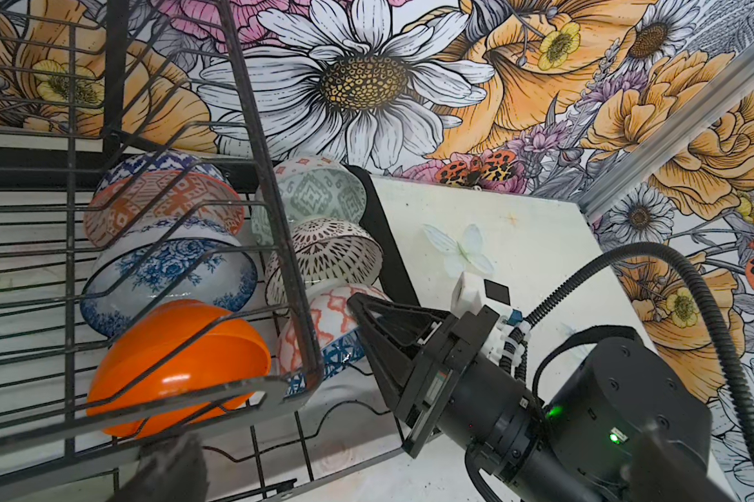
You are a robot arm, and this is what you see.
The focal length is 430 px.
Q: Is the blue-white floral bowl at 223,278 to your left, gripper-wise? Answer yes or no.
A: yes
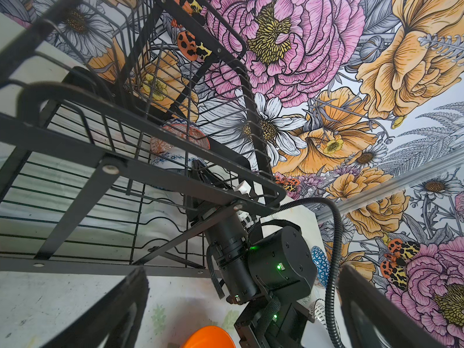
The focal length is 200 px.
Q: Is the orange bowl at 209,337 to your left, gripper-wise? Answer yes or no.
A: yes
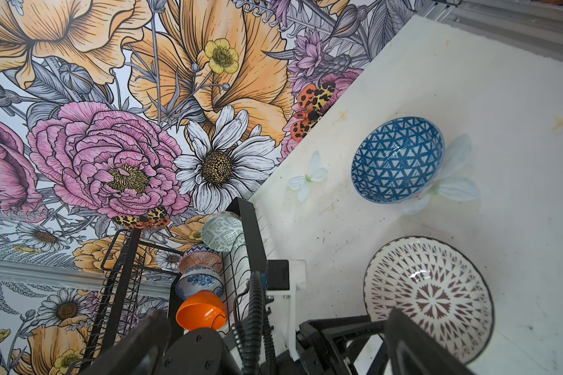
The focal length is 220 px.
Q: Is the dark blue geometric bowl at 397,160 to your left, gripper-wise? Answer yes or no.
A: no
